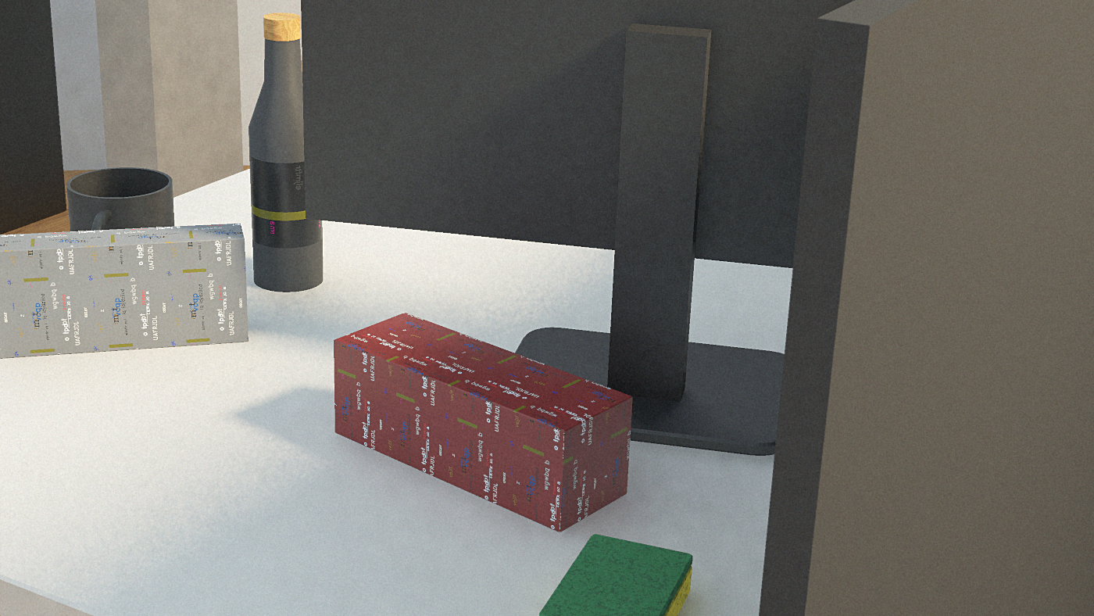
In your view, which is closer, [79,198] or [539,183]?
[539,183]

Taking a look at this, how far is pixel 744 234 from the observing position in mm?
1160

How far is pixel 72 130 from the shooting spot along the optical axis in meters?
4.166

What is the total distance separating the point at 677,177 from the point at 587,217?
0.085 meters

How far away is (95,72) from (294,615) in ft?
11.280

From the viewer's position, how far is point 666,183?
1.130 metres

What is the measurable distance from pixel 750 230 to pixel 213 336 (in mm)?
432

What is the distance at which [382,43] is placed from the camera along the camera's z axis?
3.813ft

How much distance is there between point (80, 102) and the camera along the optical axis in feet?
13.594

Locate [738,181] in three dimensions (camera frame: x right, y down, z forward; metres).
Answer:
(0.136, -0.089, 1.147)

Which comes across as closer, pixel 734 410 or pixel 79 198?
pixel 734 410

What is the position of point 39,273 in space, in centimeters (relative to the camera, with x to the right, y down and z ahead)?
(-38.3, -2.6, 122.3)

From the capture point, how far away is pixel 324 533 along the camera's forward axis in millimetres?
1014

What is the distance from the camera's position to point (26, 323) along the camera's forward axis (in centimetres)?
123.5

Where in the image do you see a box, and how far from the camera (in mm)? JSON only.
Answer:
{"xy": [484, 419], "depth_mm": 1041}

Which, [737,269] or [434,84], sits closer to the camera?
[434,84]

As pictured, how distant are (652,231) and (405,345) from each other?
19.2cm

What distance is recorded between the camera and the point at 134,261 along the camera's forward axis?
1238mm
